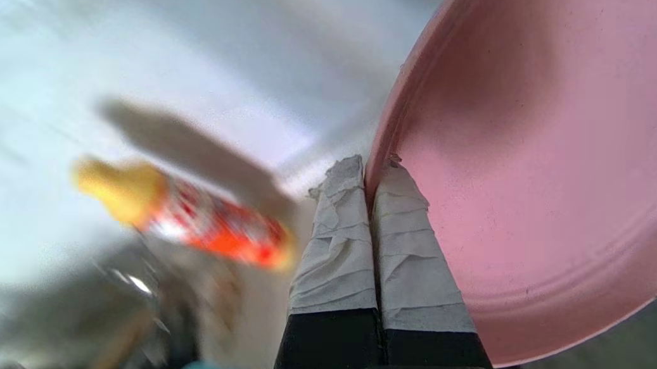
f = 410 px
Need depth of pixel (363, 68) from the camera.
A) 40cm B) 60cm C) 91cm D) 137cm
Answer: A)
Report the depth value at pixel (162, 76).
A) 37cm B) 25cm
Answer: A)
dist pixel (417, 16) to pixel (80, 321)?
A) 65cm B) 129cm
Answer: A)
